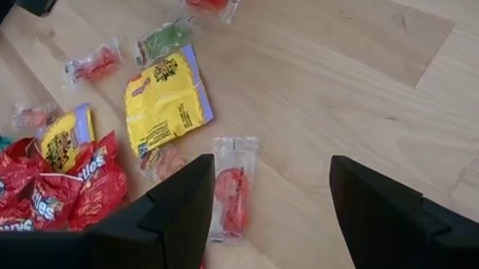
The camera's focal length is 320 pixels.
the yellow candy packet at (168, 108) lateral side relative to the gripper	Left
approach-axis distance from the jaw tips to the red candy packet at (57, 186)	14.7cm
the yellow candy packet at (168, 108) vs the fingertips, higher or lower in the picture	Higher
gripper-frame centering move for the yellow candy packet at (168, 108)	7.3cm left; 3.7cm down
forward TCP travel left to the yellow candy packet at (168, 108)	15.5cm
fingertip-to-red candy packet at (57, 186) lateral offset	17.6cm left
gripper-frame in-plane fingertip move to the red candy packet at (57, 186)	17.6cm left; 10.9cm down
